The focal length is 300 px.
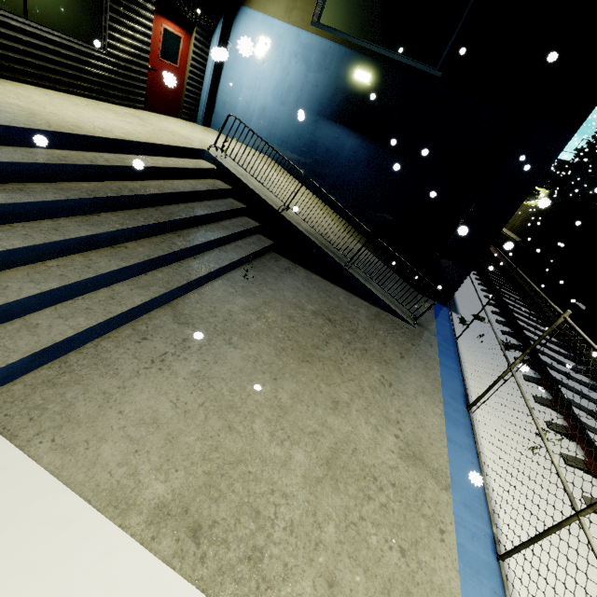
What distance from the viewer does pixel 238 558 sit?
2.34 m

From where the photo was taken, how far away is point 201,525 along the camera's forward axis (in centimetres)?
242

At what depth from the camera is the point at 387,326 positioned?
6.56 metres

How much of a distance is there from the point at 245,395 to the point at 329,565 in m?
1.80

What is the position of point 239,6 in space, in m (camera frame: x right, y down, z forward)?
(-1.79, -8.82, 9.01)

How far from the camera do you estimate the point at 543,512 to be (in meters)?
3.89

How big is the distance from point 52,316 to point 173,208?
3.05 metres

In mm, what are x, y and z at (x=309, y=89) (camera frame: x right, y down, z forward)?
(328, -6407, 9133)

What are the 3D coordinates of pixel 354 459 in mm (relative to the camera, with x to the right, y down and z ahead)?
(655, 1868, 3465)

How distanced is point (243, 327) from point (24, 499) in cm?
295

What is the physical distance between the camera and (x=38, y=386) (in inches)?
111

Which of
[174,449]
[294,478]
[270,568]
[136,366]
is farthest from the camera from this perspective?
[136,366]

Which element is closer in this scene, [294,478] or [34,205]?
[294,478]

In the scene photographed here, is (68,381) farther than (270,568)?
Yes

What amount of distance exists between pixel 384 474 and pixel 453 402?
238cm

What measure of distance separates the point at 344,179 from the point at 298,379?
7582 millimetres

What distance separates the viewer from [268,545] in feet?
8.13

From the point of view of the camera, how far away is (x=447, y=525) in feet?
10.6

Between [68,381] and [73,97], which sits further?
[73,97]

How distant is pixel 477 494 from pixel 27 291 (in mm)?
5640

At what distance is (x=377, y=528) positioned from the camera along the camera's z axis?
115 inches

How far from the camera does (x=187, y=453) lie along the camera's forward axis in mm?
2830

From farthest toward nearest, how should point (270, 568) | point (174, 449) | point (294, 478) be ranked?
point (294, 478) > point (174, 449) > point (270, 568)
